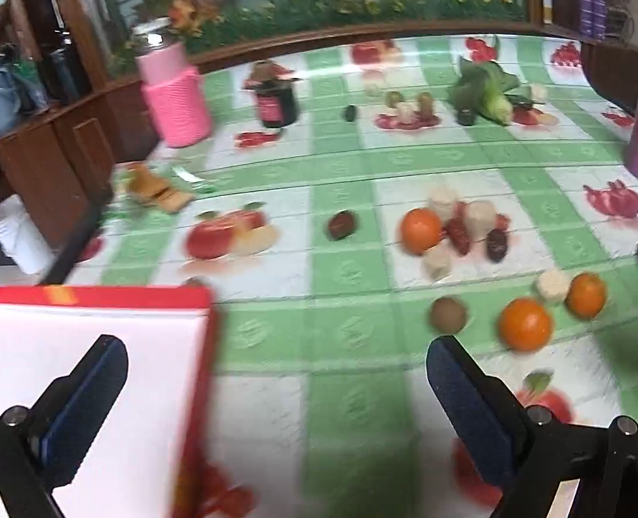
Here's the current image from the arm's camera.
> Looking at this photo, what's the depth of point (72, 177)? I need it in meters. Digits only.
1.211
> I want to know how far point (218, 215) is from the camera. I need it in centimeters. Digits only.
33.9
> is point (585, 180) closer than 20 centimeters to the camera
no
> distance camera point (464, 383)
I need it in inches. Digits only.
3.5
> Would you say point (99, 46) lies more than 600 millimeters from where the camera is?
yes
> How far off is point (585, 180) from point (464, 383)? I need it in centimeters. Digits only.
34.8
